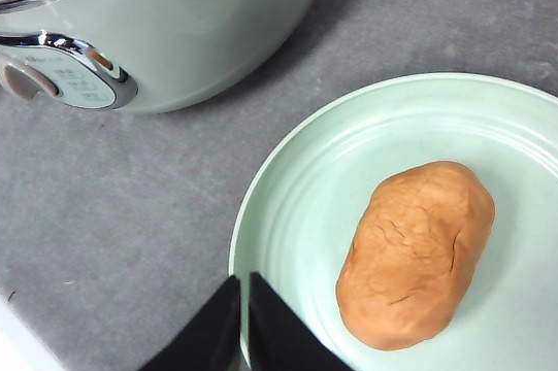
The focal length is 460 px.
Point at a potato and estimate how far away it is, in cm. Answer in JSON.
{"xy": [423, 231], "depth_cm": 19.4}
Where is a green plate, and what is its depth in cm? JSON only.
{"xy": [494, 365], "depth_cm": 21.7}
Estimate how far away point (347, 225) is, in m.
0.261
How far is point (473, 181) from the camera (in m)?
0.205
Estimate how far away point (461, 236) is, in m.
0.192
